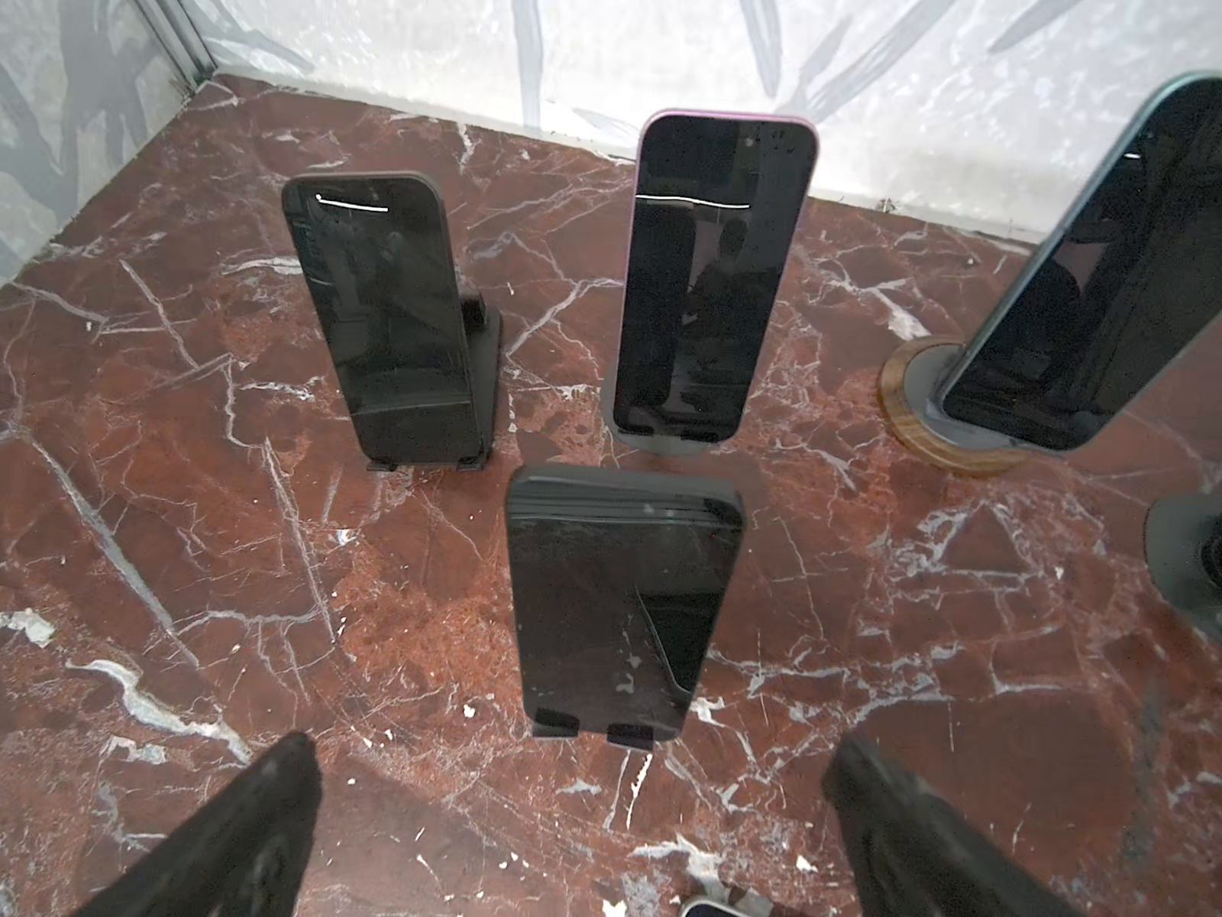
[INFO] the pink-edged phone seen at <711, 277> aperture needed (centimeters): 7
[INFO] measured distance the counter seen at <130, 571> to the teal-edged phone seen at <1123, 262> (centimeters): 53
[INFO] true distance the black phone seen at <619, 604> to the dark phone seen at <381, 318> (centimeters): 18
